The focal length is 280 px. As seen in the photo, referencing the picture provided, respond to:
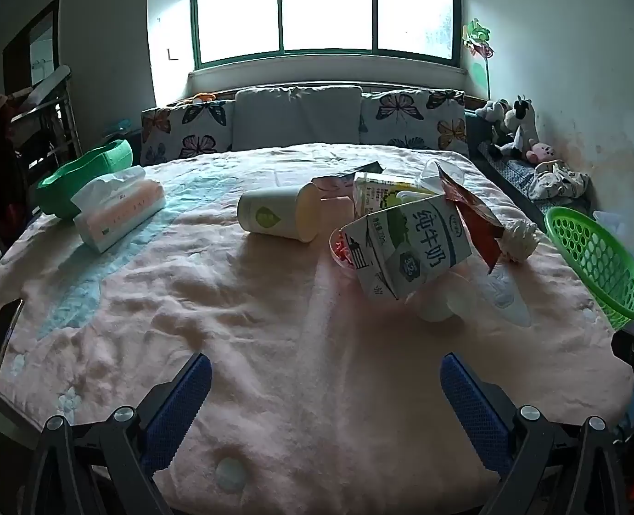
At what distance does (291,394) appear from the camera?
0.183 m

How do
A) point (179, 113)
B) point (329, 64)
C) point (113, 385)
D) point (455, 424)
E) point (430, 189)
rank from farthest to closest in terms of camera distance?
point (329, 64)
point (179, 113)
point (430, 189)
point (113, 385)
point (455, 424)

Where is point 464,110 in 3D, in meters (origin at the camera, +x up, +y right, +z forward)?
(0.749, 0.730, 1.139)

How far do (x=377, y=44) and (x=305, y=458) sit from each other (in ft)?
7.719

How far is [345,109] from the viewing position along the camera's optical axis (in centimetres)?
114.4

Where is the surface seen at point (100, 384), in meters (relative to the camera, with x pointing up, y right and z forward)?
(-0.109, -0.196, 0.178)

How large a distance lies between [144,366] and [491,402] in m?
0.248

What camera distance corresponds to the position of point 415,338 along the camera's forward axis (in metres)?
0.218

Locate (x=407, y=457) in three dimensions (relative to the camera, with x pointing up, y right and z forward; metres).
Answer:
(-0.127, 0.058, 0.140)

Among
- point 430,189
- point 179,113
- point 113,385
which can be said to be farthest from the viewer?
point 179,113

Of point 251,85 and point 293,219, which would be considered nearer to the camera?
point 293,219

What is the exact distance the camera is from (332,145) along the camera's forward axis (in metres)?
0.650

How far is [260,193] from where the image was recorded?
1.042ft

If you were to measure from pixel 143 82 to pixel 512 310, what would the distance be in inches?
74.06

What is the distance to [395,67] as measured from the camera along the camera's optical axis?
1.651 meters

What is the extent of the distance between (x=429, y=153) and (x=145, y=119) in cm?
132.8

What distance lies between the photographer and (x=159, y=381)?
18.8 cm

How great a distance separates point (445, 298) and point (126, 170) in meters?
0.526

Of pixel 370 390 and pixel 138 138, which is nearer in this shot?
pixel 370 390

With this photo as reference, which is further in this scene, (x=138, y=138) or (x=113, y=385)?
(x=138, y=138)

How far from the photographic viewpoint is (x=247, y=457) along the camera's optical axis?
0.143 m

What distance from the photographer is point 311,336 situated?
0.224 metres

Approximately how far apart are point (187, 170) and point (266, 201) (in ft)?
1.322
